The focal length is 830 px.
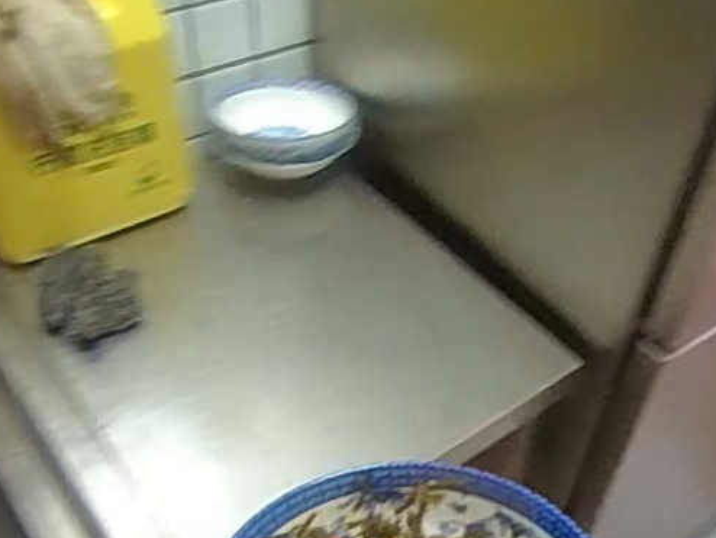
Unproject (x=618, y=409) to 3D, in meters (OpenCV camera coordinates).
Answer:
(0.307, 0.166, 0.960)

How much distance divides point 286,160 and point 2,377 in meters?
0.45

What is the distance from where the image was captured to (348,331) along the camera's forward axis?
1.02m

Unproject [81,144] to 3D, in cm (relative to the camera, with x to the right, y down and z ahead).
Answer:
(-32.0, -14.4, 98.4)

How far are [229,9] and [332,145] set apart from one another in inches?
9.99

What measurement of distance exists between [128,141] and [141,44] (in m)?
0.12

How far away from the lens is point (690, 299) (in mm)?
876

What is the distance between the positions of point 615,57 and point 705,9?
149 millimetres

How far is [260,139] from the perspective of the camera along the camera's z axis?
1.14 metres

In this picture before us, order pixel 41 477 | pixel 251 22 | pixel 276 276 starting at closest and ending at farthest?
pixel 41 477 < pixel 276 276 < pixel 251 22

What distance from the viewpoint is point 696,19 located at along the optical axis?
1054mm

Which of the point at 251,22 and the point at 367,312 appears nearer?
the point at 367,312

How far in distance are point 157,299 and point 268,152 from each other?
251mm

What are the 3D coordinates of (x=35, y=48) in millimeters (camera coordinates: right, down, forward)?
(-336, -229, 892)

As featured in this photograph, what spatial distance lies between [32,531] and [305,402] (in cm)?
30.6

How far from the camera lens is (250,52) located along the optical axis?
1248mm

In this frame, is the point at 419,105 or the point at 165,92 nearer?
the point at 165,92

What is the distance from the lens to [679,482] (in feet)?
4.69

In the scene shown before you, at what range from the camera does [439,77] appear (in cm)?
135.7

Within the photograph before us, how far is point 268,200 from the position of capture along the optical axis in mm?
1192

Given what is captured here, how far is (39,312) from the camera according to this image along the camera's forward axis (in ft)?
3.22

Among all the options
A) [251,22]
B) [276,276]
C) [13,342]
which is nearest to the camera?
[13,342]

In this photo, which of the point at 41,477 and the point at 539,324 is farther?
the point at 539,324
